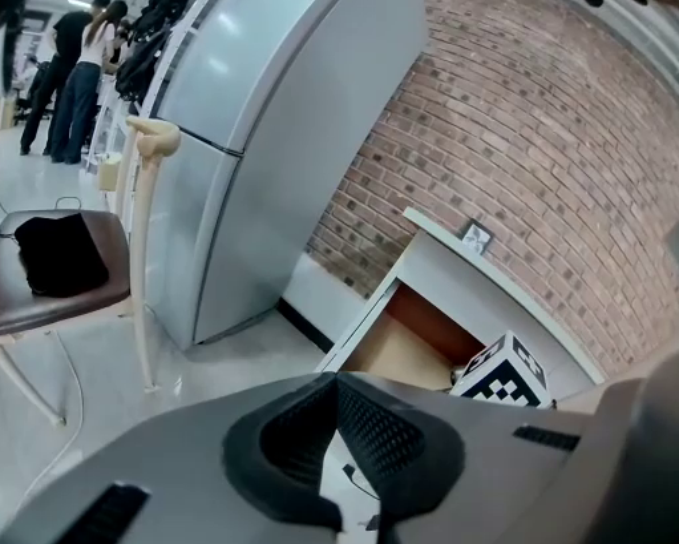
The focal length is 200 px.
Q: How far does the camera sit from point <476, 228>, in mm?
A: 673 mm
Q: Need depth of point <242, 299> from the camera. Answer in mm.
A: 717 mm
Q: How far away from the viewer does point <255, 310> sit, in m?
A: 0.878 m
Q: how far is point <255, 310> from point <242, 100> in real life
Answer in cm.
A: 80.3 cm
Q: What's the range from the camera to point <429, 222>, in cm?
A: 22.1 cm
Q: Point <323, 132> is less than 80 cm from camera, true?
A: yes
